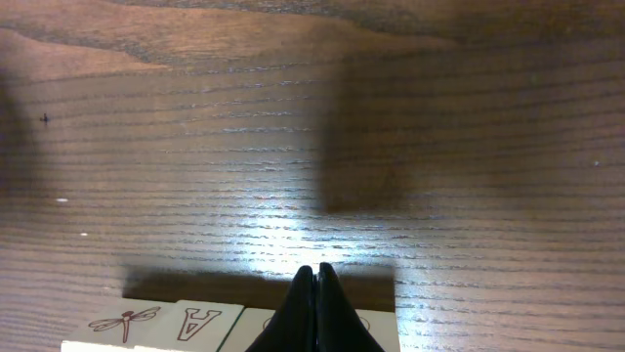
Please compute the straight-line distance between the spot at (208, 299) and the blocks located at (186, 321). My estimate is 0.5 inches.
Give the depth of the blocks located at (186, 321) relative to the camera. 4.8 inches.
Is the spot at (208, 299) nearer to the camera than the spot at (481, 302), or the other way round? That would be the spot at (481, 302).
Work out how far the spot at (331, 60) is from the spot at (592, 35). Best guess: 3.1 inches.
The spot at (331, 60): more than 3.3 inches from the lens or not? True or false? true
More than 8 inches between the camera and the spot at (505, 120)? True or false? false
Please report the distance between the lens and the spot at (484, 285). Estimated at 4.4 inches.
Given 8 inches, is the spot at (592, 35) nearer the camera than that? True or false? true
